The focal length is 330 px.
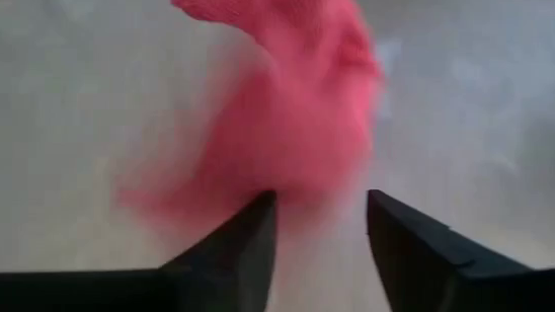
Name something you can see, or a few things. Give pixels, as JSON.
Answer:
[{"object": "blurred cloth", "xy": [288, 96]}]

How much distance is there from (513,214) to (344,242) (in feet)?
0.43

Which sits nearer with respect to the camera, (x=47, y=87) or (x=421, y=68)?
(x=47, y=87)

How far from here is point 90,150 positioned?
0.23m

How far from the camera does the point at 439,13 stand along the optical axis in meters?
0.34

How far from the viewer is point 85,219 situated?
20.5 centimetres

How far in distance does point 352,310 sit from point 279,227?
66 mm

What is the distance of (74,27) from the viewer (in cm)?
28.2

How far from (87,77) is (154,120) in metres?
0.07

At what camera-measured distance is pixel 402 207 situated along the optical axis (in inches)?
3.49

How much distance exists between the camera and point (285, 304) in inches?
7.56

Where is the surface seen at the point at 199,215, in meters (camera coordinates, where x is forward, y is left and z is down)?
(0.213, 0.050, 0.038)

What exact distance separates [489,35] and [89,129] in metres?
0.39

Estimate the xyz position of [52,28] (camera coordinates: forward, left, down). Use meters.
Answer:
(0.278, 0.189, -0.107)

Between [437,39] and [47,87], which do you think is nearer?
[47,87]

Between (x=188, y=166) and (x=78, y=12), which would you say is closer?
(x=188, y=166)

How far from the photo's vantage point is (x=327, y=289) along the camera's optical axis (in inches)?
7.79

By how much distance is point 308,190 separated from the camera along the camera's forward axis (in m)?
0.23
